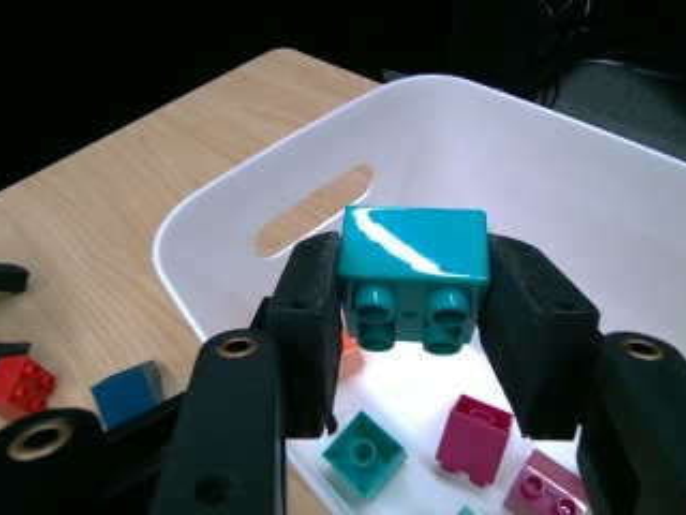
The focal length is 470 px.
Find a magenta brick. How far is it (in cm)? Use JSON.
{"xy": [476, 428], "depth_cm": 22.8}
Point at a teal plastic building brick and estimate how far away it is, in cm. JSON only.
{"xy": [414, 249], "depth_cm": 9.8}
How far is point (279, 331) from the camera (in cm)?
7.5
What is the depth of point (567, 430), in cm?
7.9
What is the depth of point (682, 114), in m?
1.515
